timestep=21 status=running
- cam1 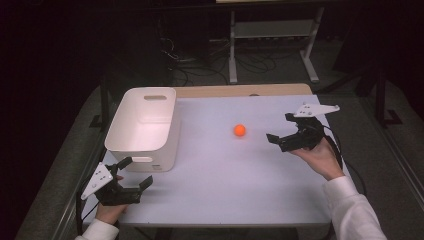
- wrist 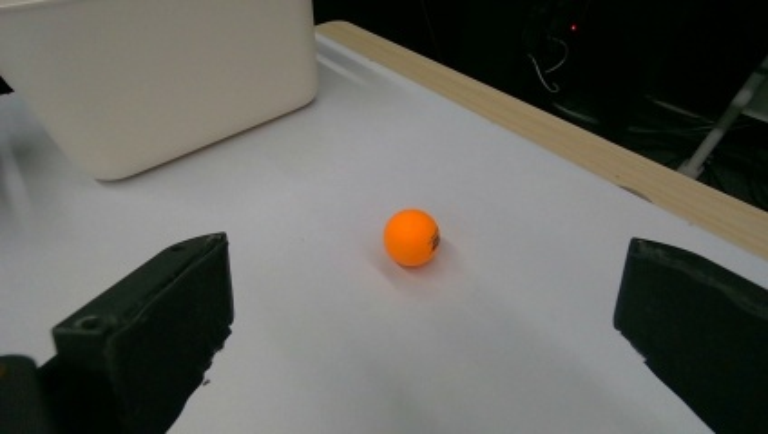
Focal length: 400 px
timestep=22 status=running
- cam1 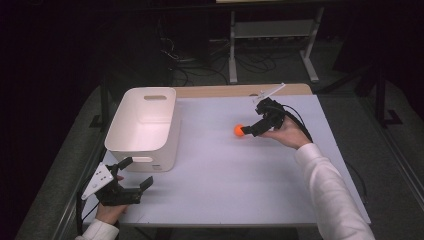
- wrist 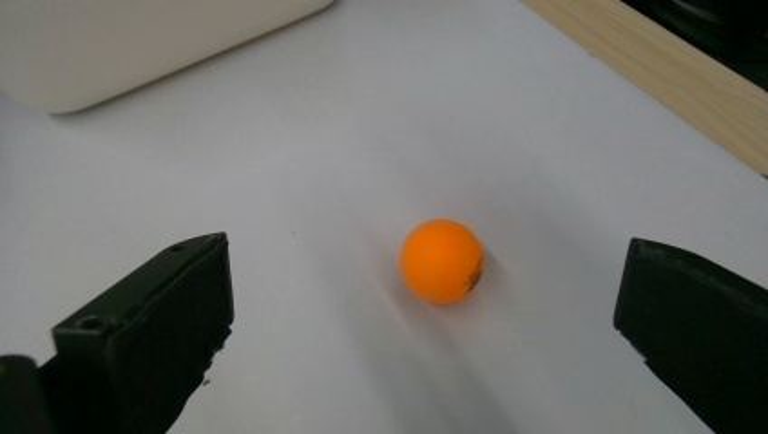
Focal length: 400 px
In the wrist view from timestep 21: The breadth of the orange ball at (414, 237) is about 4cm.
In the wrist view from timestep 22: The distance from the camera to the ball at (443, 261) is 17cm.
